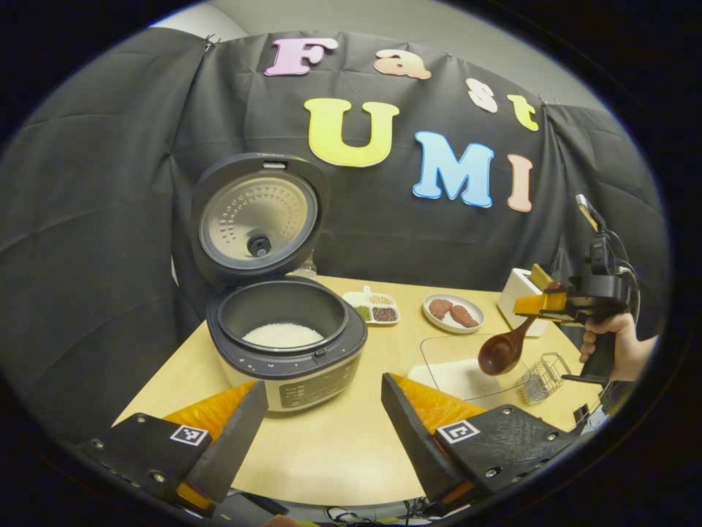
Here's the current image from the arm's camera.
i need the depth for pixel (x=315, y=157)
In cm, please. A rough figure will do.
Around 76 centimetres

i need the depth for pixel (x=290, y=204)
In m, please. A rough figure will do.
Around 0.38 metres

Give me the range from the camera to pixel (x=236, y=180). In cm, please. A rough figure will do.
Around 28 centimetres

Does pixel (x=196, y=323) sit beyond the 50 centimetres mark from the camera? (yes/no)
Yes

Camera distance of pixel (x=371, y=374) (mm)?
Around 415 millimetres

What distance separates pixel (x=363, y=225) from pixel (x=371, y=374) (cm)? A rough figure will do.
Around 62 centimetres

